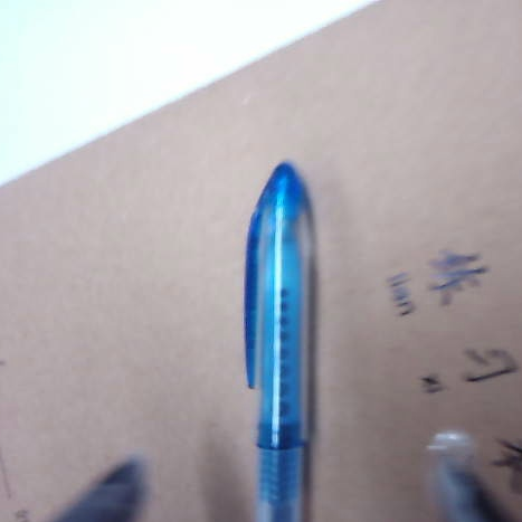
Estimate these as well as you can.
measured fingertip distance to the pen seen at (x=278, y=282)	0.042 metres
